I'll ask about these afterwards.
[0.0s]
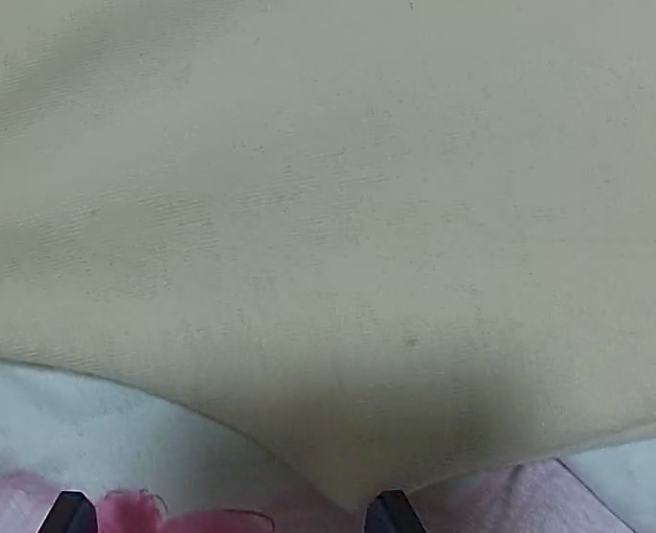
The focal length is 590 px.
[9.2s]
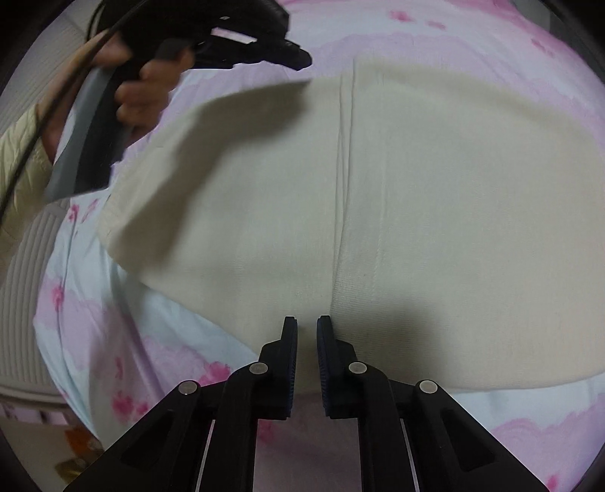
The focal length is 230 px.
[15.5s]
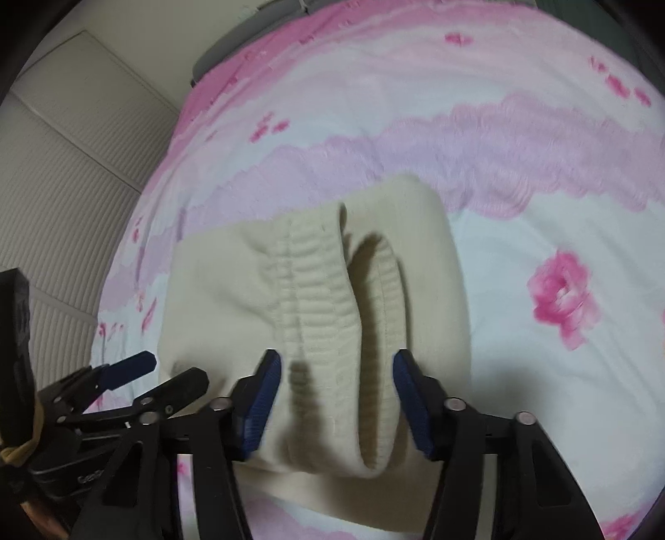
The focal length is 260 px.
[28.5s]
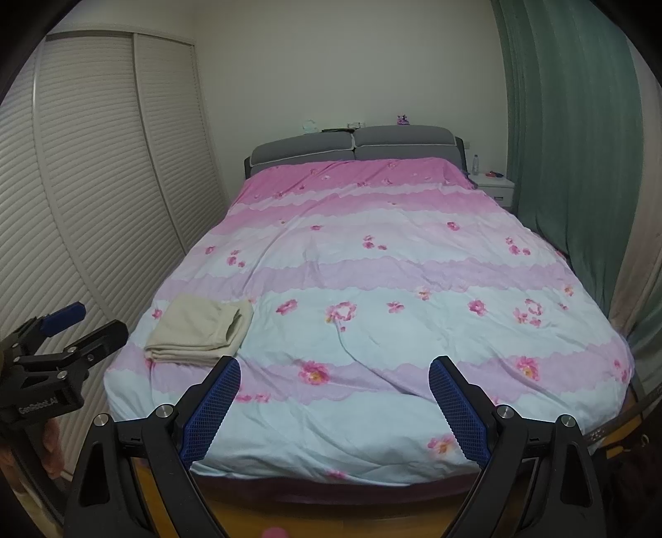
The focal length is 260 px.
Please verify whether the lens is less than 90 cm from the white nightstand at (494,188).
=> no
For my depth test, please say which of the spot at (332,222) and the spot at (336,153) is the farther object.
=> the spot at (336,153)
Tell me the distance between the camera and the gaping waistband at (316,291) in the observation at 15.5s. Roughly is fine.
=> 14 cm
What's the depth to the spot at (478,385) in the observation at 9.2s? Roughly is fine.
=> 10 cm
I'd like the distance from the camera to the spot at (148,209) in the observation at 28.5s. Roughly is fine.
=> 132 cm
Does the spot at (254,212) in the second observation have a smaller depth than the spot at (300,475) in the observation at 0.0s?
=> no
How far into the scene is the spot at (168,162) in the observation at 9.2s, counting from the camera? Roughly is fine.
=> 21 cm
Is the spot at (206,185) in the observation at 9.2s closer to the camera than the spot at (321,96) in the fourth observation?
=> yes
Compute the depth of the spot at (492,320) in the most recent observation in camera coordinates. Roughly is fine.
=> 60 cm
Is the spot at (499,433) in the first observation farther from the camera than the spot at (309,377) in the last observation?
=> no
